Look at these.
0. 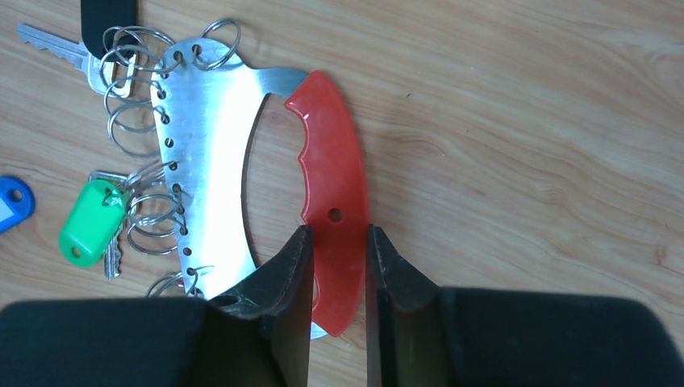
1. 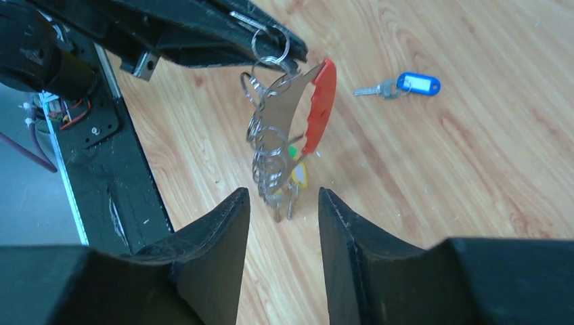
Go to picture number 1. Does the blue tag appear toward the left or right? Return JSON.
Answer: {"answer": "right"}
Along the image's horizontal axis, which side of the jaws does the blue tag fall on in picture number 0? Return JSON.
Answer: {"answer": "left"}
